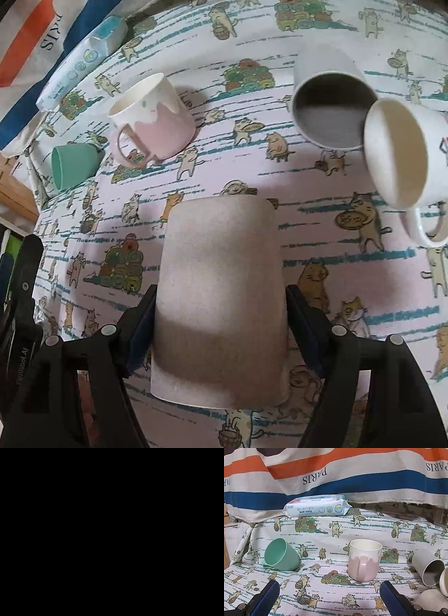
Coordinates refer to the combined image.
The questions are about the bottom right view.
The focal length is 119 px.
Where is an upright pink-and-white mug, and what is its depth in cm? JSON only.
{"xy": [363, 561], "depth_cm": 25.8}
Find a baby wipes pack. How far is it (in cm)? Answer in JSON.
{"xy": [317, 505], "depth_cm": 34.1}
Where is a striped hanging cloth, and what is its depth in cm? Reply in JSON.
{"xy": [339, 456], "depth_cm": 33.2}
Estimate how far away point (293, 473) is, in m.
0.36
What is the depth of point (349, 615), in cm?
19.0
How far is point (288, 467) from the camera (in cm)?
34.1
